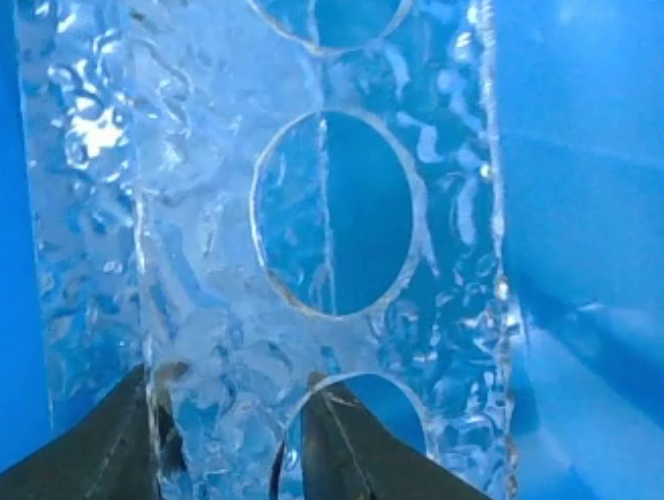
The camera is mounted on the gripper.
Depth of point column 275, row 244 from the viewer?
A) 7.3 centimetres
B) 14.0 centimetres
B)
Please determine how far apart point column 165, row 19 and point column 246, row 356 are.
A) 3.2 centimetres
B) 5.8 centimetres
B)
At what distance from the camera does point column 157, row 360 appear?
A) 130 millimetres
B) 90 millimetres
A)
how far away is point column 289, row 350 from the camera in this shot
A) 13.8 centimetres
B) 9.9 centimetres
A)
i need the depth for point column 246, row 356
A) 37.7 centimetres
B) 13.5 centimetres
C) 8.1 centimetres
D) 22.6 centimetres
B)
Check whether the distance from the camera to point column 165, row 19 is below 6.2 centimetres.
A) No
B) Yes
A)
